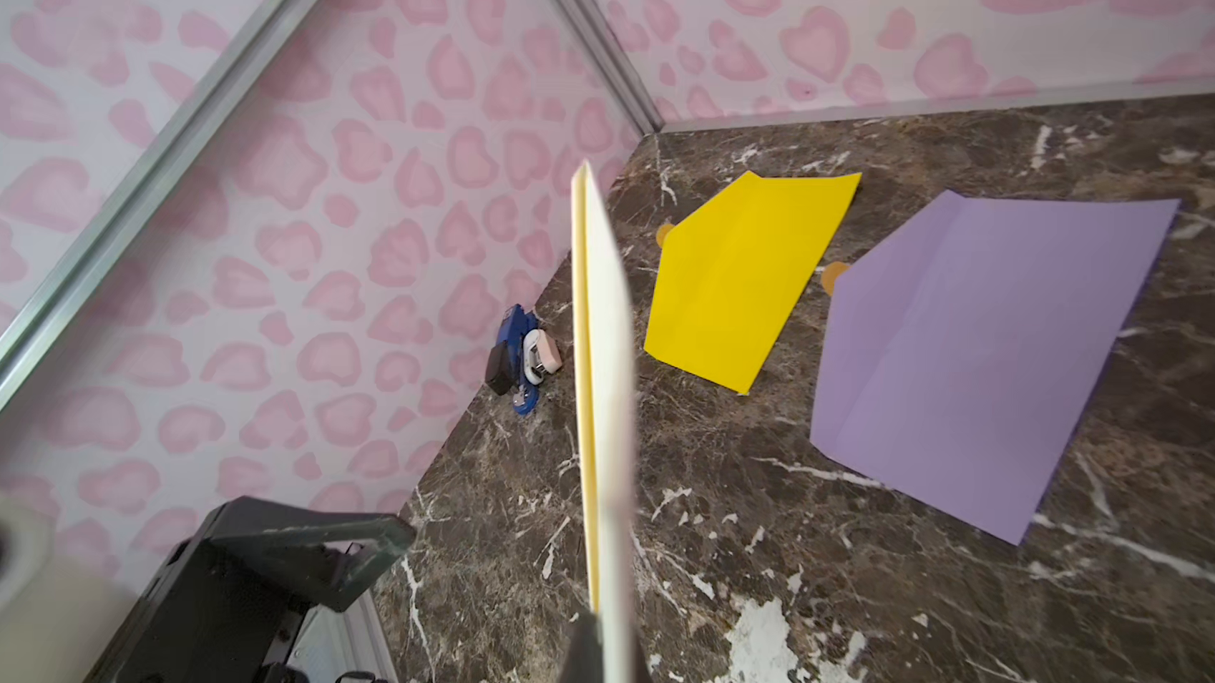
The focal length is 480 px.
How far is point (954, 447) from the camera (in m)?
0.30
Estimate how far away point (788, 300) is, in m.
0.43
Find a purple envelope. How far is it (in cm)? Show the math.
Location: (979, 310)
Opposite edges: (892, 487), (1027, 201)
Apparent size = sqrt((1027 - 892)**2 + (487 - 201)**2) = 316 px
True size ~ 21.8 cm
Distance from the camera = focal length * true size / apparent size = 480 * 21.8 / 316 = 33.1 cm
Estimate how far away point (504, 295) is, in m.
0.71
